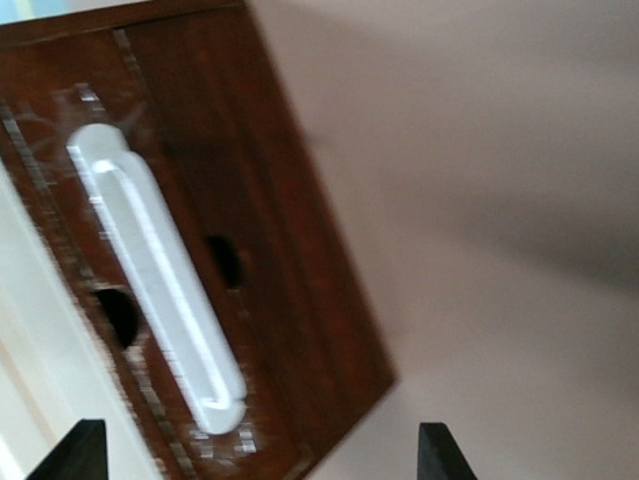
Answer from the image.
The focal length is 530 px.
Estimate the camera's range to the long white bar handle at pixel (156, 285).
A) 31.0cm B) 49.1cm
Answer: A
Can you estimate how far the long white bar handle at pixel (156, 285) is from the spot at pixel (423, 270)?
A) 113.6cm B) 35.5cm C) 19.8cm D) 63.5cm
Answer: C
Tell me how far into the scene the spot at pixel (214, 18) sits, measured from the camera.
A) 81.1cm B) 37.0cm C) 177.5cm
Answer: B
What is the distance between the camera and the spot at pixel (293, 351)?
A) 10.1cm B) 20.0cm C) 5.1cm D) 39.9cm
Answer: D
